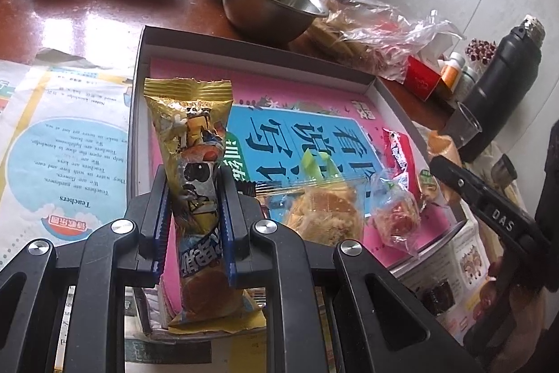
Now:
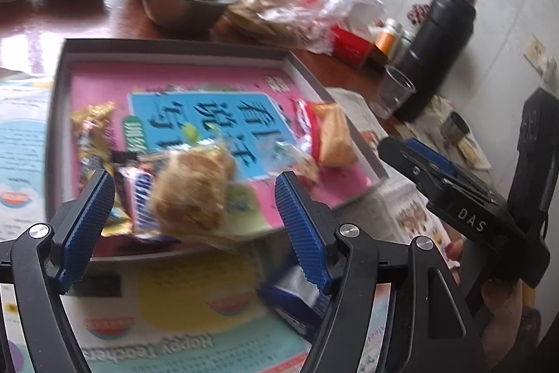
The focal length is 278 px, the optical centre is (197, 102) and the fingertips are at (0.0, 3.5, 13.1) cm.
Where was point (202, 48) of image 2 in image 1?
[294, 60]
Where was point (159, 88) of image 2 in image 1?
[251, 100]
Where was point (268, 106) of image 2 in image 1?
[359, 135]
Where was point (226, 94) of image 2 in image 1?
[319, 116]
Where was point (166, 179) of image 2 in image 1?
[306, 227]
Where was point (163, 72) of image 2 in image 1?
[251, 82]
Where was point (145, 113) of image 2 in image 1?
[240, 129]
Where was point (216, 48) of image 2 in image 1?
[309, 62]
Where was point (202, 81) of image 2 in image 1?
[292, 98]
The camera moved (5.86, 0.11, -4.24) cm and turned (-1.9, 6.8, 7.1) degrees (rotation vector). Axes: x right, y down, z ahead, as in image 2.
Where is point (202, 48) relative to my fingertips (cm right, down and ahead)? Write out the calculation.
Same point in image 1: (294, 60)
Lens distortion: too large to triangulate
Estimated depth ≈ 33.2 cm
Right of the camera = (x − centre x) × depth / focal length = (202 − 197) × 33.2 / 278 = 0.6 cm
Down from the camera = (y − centre y) × depth / focal length = (48 − 102) × 33.2 / 278 = -6.4 cm
From the fingertips = (right, down, depth) − fingertips = (0.6, -6.4, 33.2) − (0.0, 3.5, 13.1) = (0.6, -9.9, 20.1) cm
Between the fingers? no
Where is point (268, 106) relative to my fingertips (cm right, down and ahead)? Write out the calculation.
Same point in image 1: (359, 135)
Lens distortion: too large to triangulate
Estimated depth ≈ 31.6 cm
Right of the camera ≈ 8.3 cm
Down from the camera ≈ 0.5 cm
From the fingertips = (right, down, depth) − fingertips = (8.3, 0.5, 31.6) − (0.0, 3.5, 13.1) = (8.3, -3.0, 18.5) cm
Between the fingers? no
